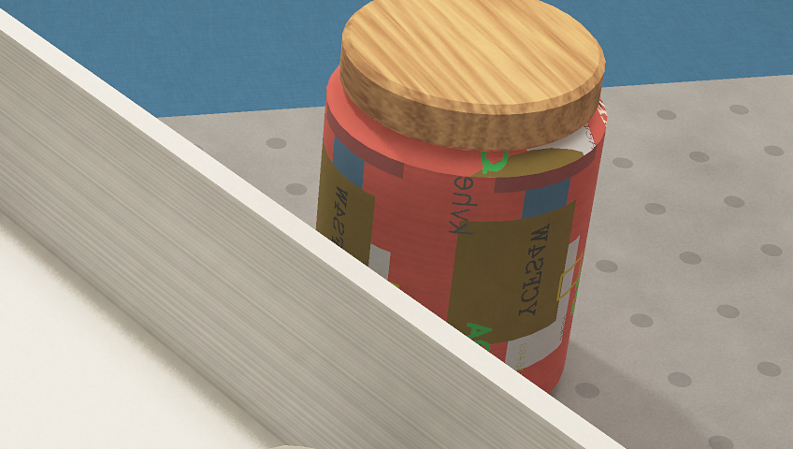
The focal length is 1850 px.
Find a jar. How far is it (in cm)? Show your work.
Location: (468, 165)
Opposite edges: (322, 158), (592, 205)
Apparent size = √((592 − 322)² + (205 − 158)²) = 274 px
Real size ≈ 8.0 cm
Depth = focal length × real size ÷ apparent size = 1850 × 8.0 ÷ 274 = 54.0 cm
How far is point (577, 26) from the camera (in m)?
0.541
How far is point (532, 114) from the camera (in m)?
0.501
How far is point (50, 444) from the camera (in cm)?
53.5
